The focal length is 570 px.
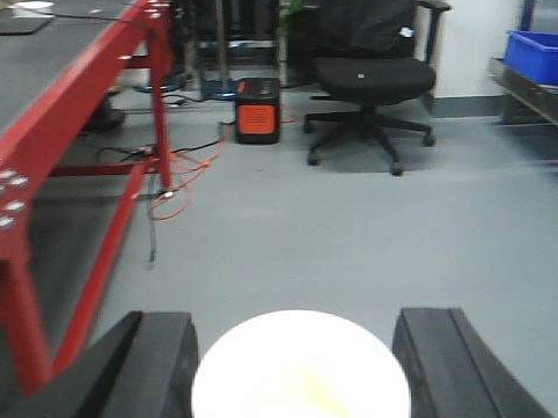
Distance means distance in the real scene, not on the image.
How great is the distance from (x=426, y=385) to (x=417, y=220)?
2.096 metres

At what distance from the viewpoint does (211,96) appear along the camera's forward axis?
317.4 centimetres

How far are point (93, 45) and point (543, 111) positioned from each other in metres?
1.850

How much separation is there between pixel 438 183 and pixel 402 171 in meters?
0.167

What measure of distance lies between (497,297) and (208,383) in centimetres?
180.5

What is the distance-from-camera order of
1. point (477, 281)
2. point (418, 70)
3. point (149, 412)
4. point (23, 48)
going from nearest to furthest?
point (149, 412), point (23, 48), point (477, 281), point (418, 70)

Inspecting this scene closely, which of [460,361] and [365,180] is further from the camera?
[365,180]

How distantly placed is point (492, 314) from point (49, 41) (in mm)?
1410

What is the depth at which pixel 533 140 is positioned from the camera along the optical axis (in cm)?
272.7

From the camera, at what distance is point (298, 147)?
8.842 feet

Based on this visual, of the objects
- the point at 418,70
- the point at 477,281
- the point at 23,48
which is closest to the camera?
the point at 23,48

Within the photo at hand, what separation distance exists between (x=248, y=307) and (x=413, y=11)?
5.340 feet

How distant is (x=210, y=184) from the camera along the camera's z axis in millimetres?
2374

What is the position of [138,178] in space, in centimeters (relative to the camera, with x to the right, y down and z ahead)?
(-51.6, -11.1, 210.2)

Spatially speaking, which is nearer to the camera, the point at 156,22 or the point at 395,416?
the point at 395,416

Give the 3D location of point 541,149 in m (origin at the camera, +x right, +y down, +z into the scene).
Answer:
(1.219, -0.275, 2.649)

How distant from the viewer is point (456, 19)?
2735mm

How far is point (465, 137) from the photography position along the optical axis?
277.9cm

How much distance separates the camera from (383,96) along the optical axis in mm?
2352

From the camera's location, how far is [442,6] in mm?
2419

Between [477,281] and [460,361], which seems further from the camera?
[477,281]

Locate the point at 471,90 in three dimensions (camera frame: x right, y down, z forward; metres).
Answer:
(0.993, -0.609, 2.919)

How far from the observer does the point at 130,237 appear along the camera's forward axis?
2.029m
